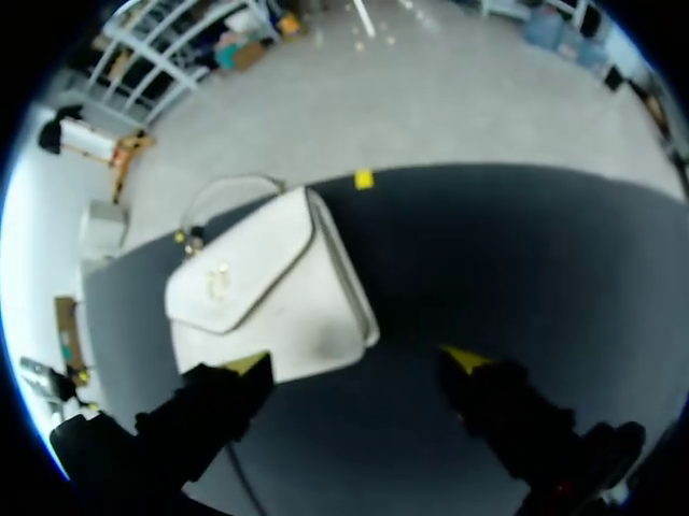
Can you tell if the point at column 357, row 356 is closer to the camera than the point at column 198, row 311?
A: No
B: Yes
B: Yes

Can you estimate how far the point at column 392, row 448 is from the bag at column 265, row 290?
A: 19.2 centimeters
B: 40.3 centimeters
A: 19.2 centimeters

I need to know which of the bag at column 265, row 290 and the point at column 392, row 448 is farther from the camera.
A: the point at column 392, row 448
B: the bag at column 265, row 290
A: the point at column 392, row 448

Estimate the camera's range to the point at column 516, row 319.
A: 22.8 centimeters
B: 7.6 centimeters
C: 15.8 centimeters
D: 11.0 centimeters
C: 15.8 centimeters

How far from the camera would you say the point at column 359, row 387 is?
A: 58.7 centimeters
B: 18.6 centimeters
C: 33.1 centimeters
B: 18.6 centimeters

Say whether the point at column 453, row 448 is located less than 10 centimeters from the camera that shot this.
A: No
B: Yes
A: No

How far does the camera sit from the point at column 482, row 235?
A: 8.0 centimeters
B: 17.2 centimeters
C: 11.7 centimeters
B: 17.2 centimeters

